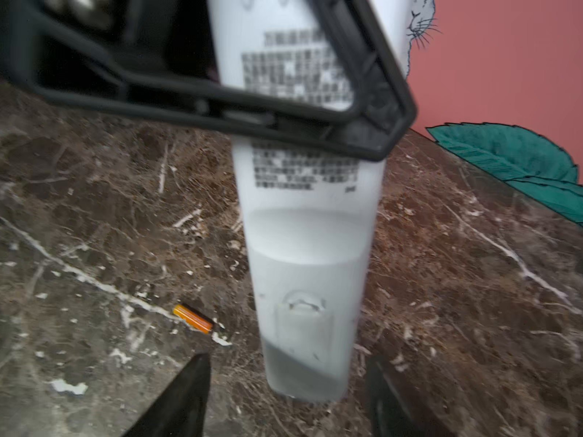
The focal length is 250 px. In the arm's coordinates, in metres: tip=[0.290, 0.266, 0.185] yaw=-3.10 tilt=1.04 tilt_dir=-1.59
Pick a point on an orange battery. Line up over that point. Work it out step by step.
Orange battery: at (193, 319)
Spot straight below the gripper: (263, 384)
Error right in the image ~ -0.074 m
Error up in the image ~ 0.053 m
Image right, in the arm's axes = (cos(yaw), sin(yaw)) = (cos(-3.10), sin(-3.10)) = (-0.999, -0.042)
Image up, in the arm's axes = (-sin(yaw), cos(yaw)) = (0.042, -0.999)
Move = error right * image right + error up * image up = -0.074 * (-0.999, -0.042) + 0.053 * (0.042, -0.999) = (0.076, -0.050) m
New position = tip + move = (0.290, 0.266) + (0.076, -0.050) = (0.366, 0.216) m
Distance to move = sqrt(0.076**2 + (-0.050)**2) = 0.091 m
Lined up before moving (within 0.02 m)? 0.091 >= 0.02, so no
